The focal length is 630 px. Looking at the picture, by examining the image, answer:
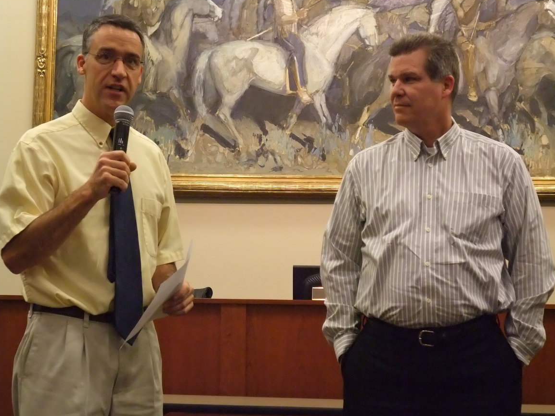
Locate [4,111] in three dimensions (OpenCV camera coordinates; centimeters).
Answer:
(-193, -68, 444)

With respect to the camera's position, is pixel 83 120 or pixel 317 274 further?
pixel 317 274

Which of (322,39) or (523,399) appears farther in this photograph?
(322,39)

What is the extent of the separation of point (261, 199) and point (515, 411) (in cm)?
274

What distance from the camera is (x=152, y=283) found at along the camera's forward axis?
191 centimetres

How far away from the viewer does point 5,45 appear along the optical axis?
176 inches

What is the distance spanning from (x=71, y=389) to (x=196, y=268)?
277cm

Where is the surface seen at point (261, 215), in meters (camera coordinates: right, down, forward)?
(-0.11, 0.05, 4.31)

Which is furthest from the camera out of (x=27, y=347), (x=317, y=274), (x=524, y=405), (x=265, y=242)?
(x=265, y=242)

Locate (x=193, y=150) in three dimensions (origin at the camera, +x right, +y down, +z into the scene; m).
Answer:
(-0.58, -0.40, 4.34)

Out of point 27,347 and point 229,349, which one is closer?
point 27,347

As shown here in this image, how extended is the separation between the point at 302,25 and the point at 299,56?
0.22m

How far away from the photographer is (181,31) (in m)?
4.41

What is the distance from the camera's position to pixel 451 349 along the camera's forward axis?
1.73 meters

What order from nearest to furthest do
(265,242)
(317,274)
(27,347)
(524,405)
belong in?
1. (27,347)
2. (524,405)
3. (317,274)
4. (265,242)

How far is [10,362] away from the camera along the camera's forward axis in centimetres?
327

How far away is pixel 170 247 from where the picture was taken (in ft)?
6.38

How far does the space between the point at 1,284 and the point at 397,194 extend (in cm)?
338

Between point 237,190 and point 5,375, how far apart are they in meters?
1.81

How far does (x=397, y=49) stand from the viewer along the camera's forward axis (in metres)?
2.05

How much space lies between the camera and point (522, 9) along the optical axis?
428 cm

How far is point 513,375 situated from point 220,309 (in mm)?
1748

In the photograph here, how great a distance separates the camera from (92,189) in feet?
4.91
